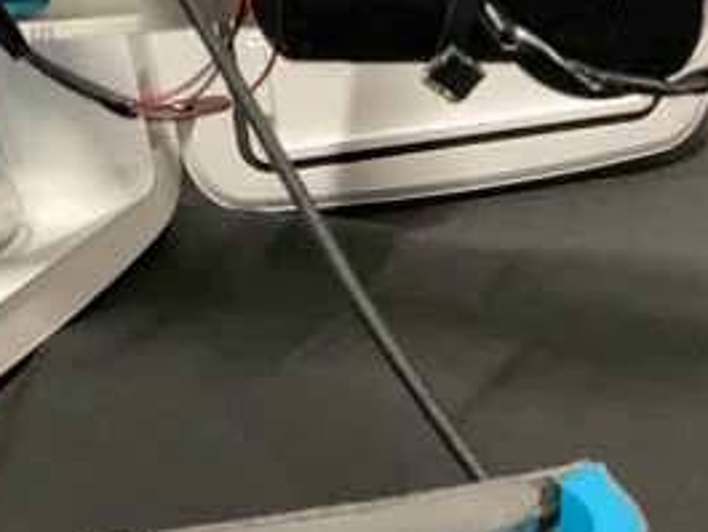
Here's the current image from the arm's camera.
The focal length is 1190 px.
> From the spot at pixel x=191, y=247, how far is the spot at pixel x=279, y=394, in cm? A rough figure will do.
15 centimeters
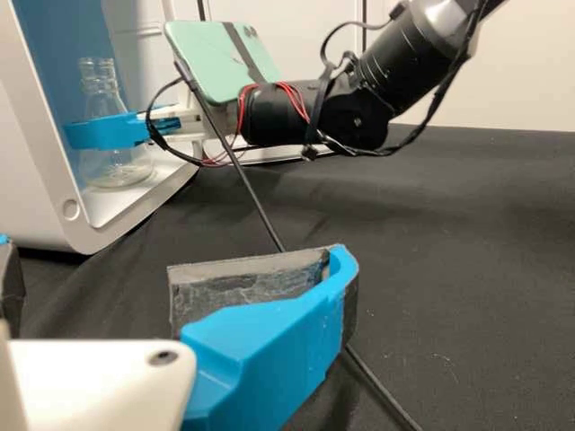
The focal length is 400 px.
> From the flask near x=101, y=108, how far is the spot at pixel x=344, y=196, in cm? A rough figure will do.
27 centimeters
